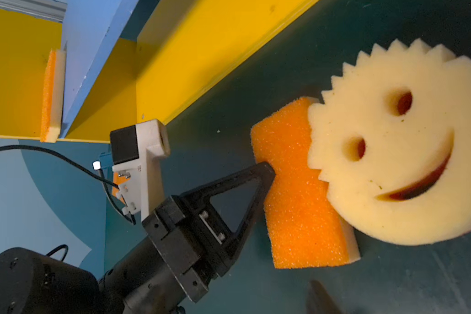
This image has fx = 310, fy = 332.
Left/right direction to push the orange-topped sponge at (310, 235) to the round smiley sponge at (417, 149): right.
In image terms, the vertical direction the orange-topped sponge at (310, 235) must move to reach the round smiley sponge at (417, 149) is up.
